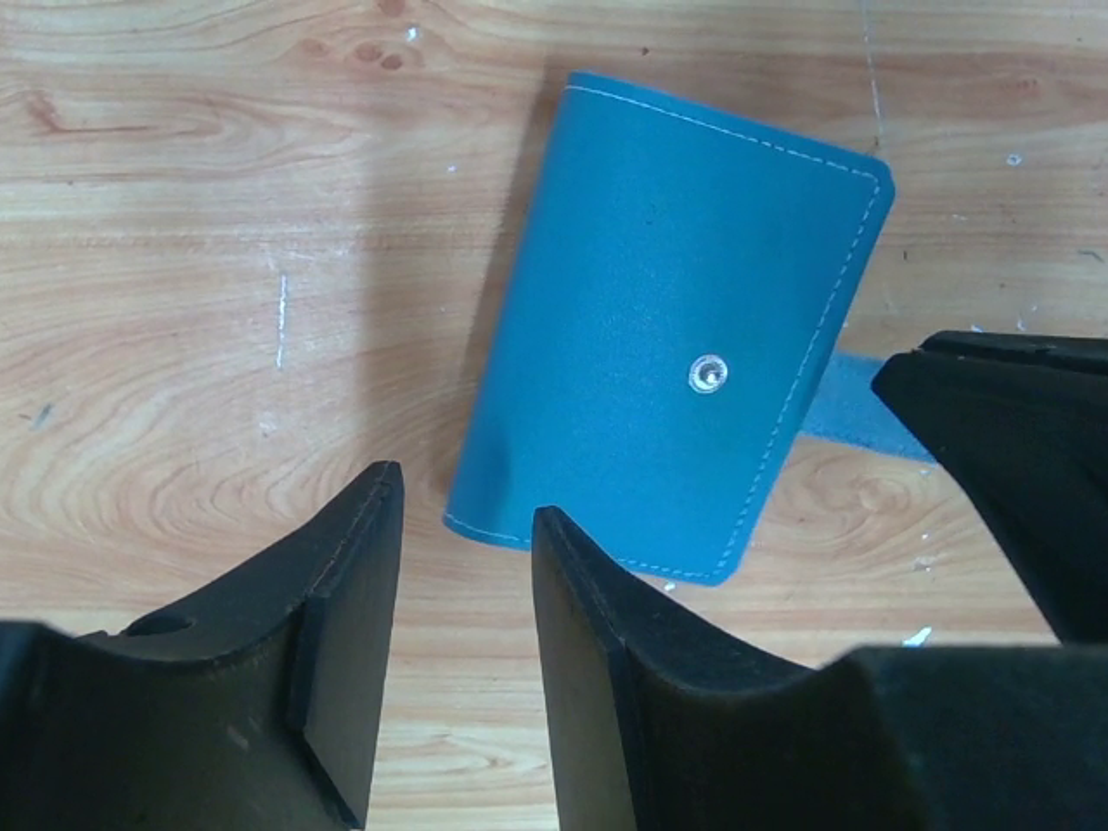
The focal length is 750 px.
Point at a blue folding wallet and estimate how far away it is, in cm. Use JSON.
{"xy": [703, 229], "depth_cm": 15.6}
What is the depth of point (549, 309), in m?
0.161
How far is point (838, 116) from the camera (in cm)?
16.6
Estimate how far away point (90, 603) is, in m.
0.199
